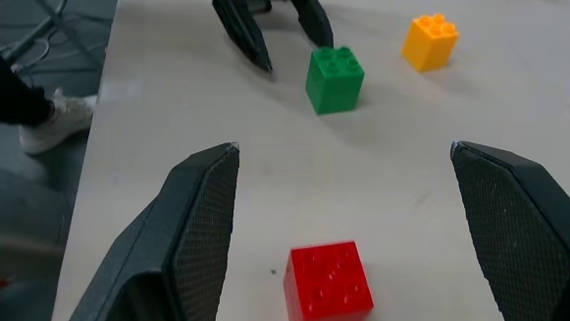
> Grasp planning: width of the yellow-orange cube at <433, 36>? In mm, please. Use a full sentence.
The true width of the yellow-orange cube at <433, 36> is 41 mm.
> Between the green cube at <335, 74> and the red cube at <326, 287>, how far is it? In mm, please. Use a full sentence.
A string stretched from the red cube at <326, 287> to the green cube at <335, 74> would measure 147 mm.
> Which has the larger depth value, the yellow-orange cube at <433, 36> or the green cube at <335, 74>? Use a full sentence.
Depth comparison of the yellow-orange cube at <433, 36> and the green cube at <335, 74>: the farther is the yellow-orange cube.
